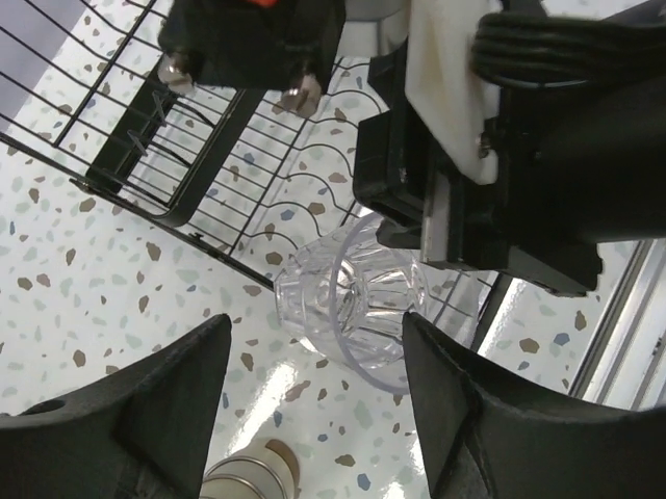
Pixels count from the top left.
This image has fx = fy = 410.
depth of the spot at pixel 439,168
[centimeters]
9.5 cm.
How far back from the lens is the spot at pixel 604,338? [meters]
0.393 m.
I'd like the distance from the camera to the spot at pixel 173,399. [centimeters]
9.4 cm.
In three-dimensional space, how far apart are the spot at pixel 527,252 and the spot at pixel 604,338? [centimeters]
37.7 cm.
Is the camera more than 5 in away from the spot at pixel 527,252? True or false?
False.
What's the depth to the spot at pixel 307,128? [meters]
0.458 m.
